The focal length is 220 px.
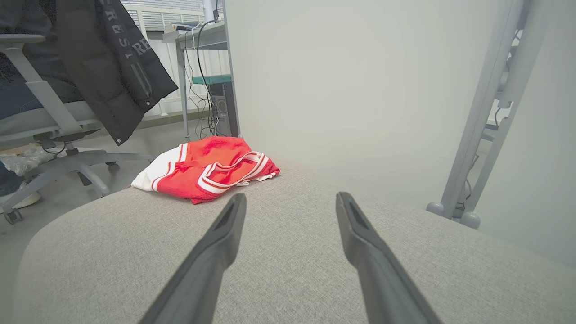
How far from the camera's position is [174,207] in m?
0.34

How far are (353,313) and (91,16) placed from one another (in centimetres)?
124.2

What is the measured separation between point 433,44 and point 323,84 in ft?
1.02

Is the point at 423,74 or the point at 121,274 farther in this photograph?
the point at 423,74

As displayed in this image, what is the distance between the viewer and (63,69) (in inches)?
31.69

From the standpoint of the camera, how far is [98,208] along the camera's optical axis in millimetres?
369

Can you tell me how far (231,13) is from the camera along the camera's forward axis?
92.5cm

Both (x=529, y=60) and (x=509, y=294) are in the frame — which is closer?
(x=509, y=294)

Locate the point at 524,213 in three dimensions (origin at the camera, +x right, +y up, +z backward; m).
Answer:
(0.490, -0.071, -0.440)

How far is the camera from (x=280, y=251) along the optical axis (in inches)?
9.66

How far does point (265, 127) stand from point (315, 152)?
305 mm

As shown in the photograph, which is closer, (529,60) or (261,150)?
(529,60)

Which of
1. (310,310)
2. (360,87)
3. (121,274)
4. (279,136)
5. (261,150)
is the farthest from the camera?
(261,150)

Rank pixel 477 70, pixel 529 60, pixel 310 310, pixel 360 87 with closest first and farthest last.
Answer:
pixel 310 310 → pixel 529 60 → pixel 477 70 → pixel 360 87

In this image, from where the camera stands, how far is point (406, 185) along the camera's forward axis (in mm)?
608

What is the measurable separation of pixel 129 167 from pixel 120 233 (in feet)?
4.74

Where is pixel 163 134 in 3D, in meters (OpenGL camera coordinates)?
(-1.101, 0.399, -1.967)

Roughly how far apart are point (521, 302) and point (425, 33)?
0.52 meters

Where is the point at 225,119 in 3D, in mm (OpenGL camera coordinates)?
(-431, 415, -1545)

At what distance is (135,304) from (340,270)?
0.20 metres

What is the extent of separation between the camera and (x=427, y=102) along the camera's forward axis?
1.667 ft

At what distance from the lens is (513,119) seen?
412mm

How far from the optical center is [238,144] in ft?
1.60
